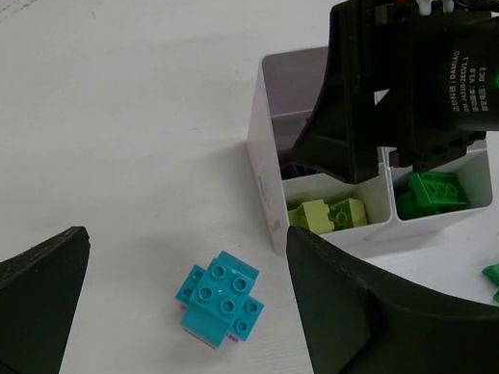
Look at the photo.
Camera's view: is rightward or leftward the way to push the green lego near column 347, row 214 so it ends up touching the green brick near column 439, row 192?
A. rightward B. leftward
A
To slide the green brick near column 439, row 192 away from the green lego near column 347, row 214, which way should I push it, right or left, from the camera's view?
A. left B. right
B
